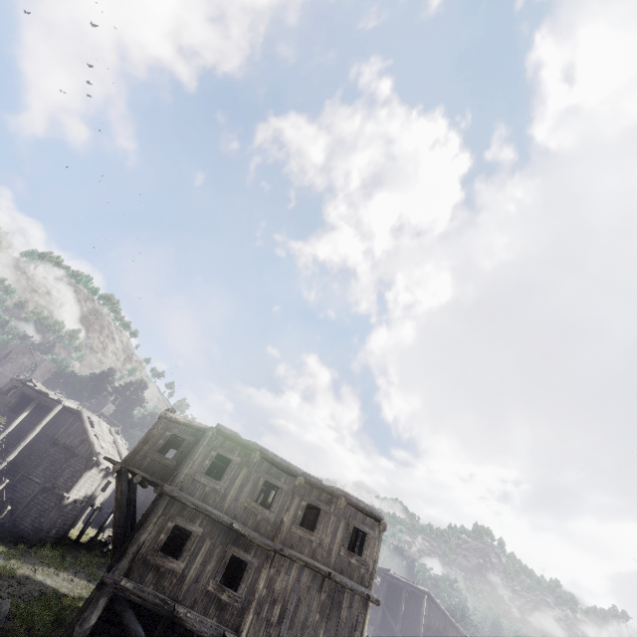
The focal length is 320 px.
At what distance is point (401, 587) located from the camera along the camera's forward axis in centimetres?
3825

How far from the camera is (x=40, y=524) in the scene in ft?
78.6

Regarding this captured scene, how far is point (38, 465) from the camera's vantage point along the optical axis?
26781 mm

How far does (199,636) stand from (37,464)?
79.5ft

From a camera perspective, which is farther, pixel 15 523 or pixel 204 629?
pixel 15 523

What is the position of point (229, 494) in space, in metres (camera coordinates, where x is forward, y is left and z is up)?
(12.88, 3.60, -7.11)

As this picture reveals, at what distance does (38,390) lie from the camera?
28.8m

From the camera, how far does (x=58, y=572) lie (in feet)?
67.3

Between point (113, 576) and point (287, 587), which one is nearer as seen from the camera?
point (113, 576)

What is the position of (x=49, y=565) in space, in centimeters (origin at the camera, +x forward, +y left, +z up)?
(2097, 1773, -1628)

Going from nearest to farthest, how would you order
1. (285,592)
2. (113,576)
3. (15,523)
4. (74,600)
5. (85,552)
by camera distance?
(113,576) < (285,592) < (74,600) < (15,523) < (85,552)

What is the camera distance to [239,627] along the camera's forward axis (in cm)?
1099

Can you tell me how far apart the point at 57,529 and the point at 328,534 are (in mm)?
24874

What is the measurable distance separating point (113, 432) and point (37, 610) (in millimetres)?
20560

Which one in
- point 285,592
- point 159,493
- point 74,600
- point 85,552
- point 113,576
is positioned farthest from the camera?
point 85,552

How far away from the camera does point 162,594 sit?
10.7 m

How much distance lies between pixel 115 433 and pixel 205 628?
3140cm

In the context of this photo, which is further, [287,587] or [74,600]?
[74,600]

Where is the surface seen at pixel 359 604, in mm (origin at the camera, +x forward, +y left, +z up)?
(12711, -1648, -11420)

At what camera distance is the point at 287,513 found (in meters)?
13.3

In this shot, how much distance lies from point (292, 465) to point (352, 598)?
18.0ft

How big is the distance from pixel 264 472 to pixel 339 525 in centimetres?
403

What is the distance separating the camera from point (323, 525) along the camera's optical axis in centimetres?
1366
